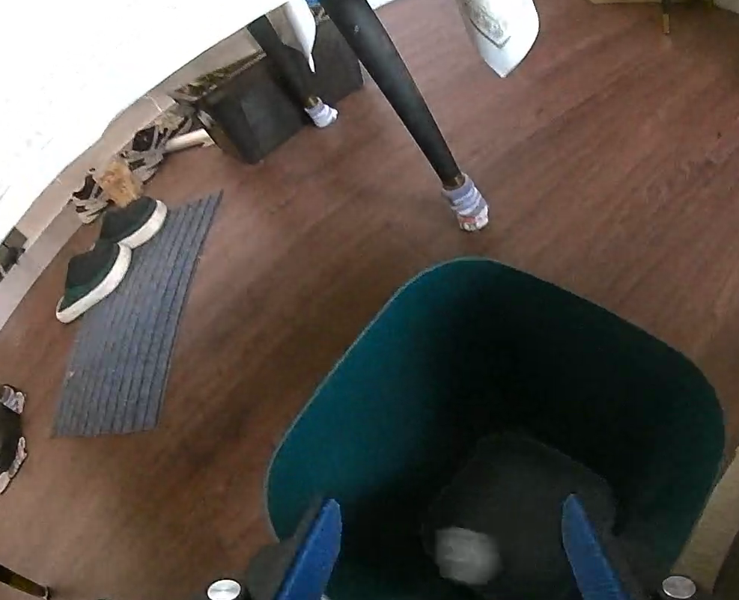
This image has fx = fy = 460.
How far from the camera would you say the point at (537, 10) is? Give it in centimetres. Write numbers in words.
one hundred fifteen centimetres

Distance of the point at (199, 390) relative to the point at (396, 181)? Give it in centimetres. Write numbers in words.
fifty centimetres

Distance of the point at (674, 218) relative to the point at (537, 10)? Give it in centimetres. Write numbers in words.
ninety-seven centimetres

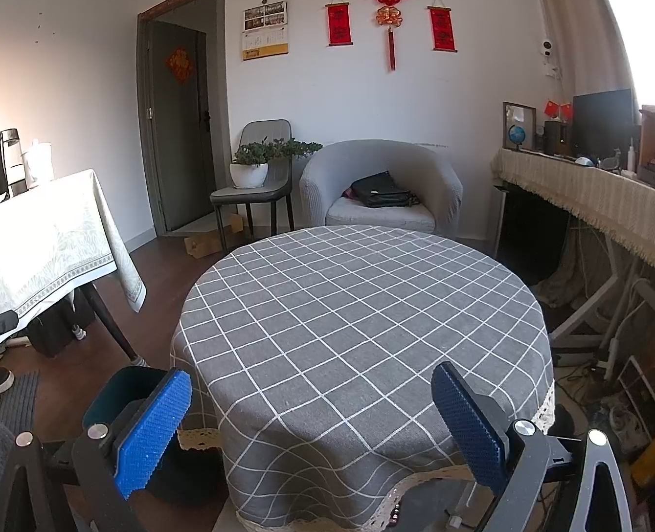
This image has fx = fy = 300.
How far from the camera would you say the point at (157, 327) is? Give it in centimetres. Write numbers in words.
one hundred sixteen centimetres

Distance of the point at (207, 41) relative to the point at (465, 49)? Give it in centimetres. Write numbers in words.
two hundred fifty-three centimetres

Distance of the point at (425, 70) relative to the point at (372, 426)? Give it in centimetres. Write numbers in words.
one hundred eighty-seven centimetres

